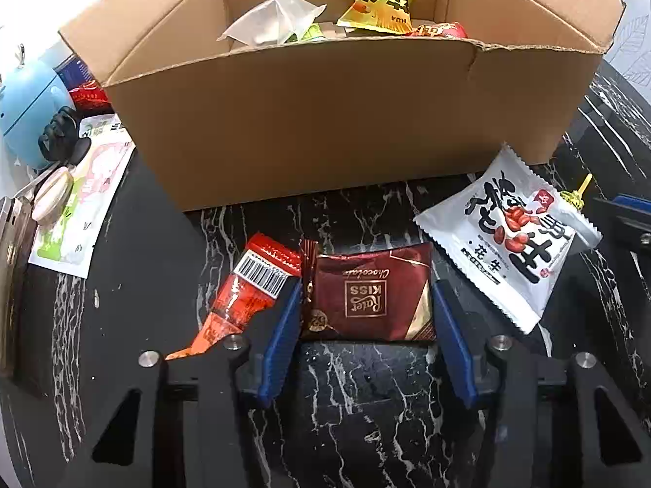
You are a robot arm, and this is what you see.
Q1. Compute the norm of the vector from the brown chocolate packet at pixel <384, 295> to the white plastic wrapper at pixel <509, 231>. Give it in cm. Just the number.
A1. 6.2

